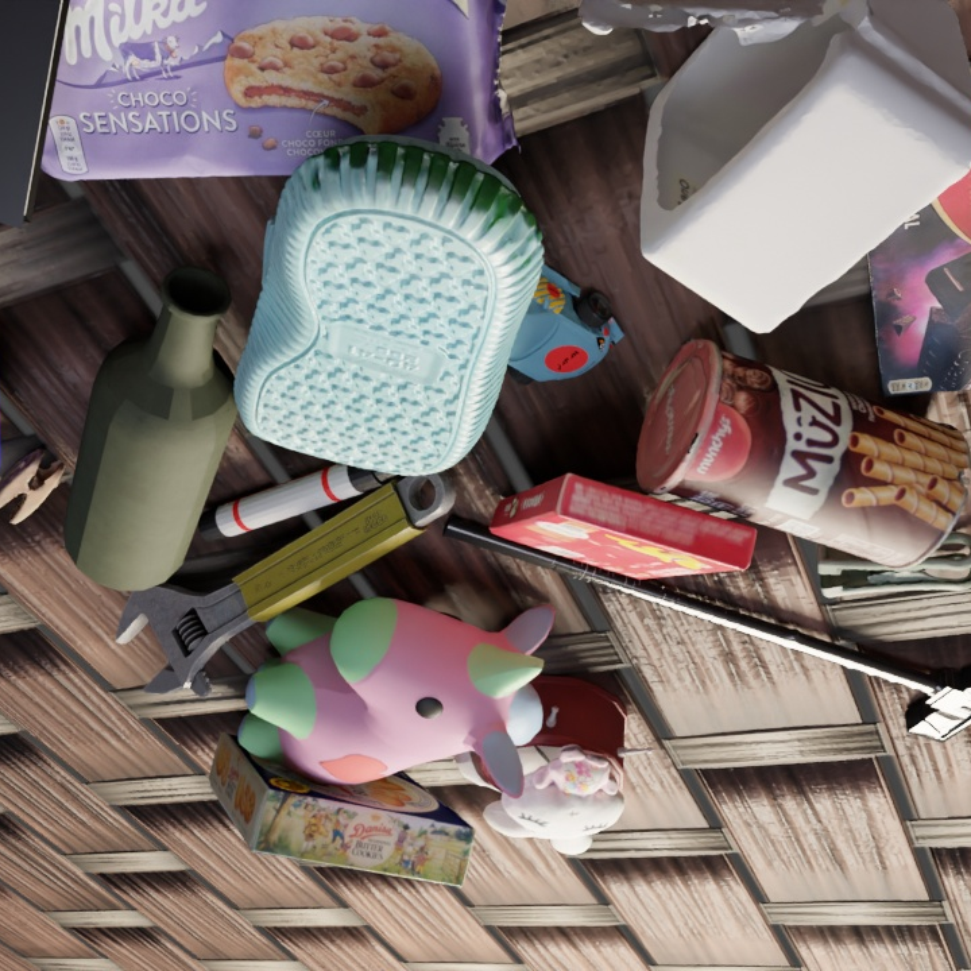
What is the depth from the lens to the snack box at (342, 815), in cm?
83.0
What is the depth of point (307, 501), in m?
0.669
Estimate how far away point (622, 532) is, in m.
0.589
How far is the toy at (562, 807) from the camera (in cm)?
76.6
